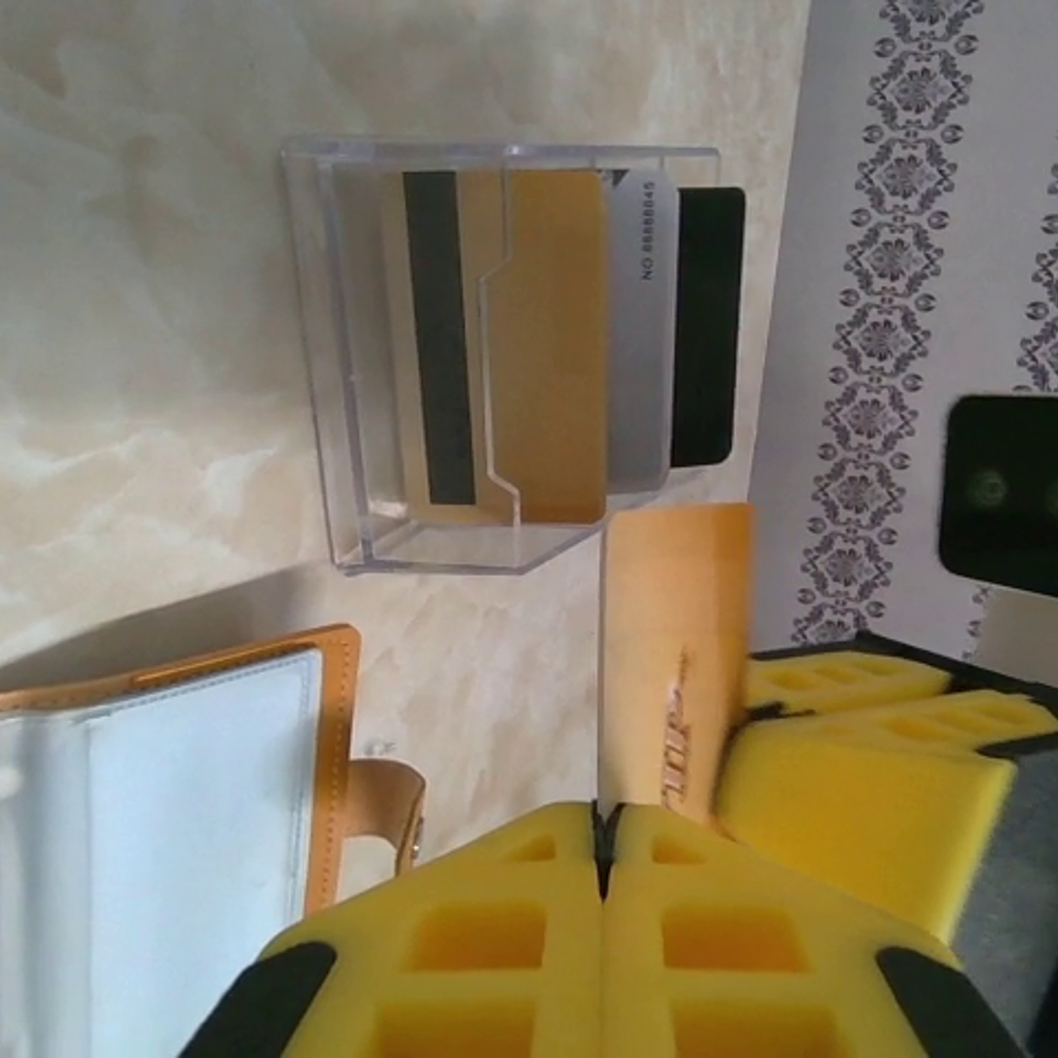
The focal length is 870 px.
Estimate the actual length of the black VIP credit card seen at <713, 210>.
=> From one end to the other, the black VIP credit card seen at <713, 210> is roughly 85 mm.
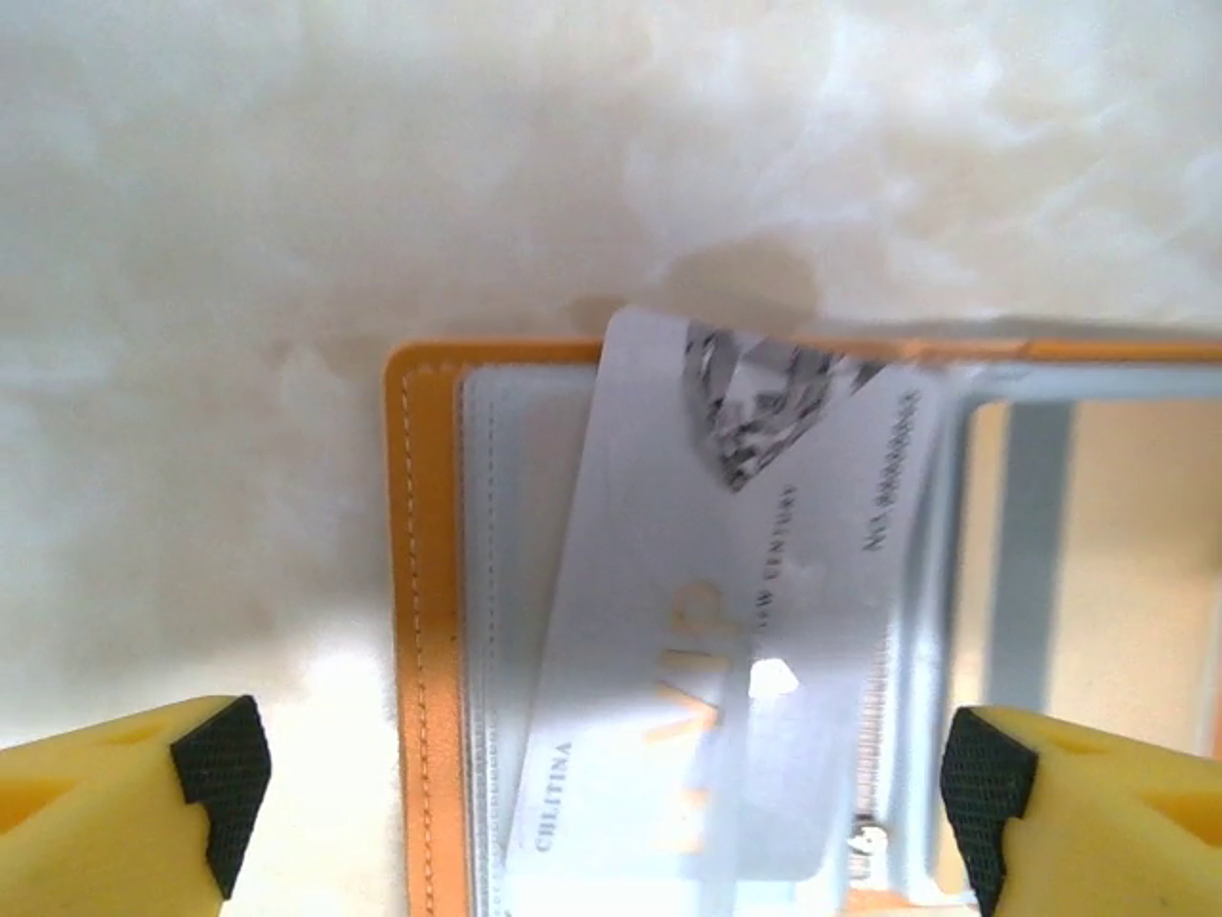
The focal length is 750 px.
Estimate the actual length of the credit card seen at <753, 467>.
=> From one end to the other, the credit card seen at <753, 467> is roughly 88 mm.
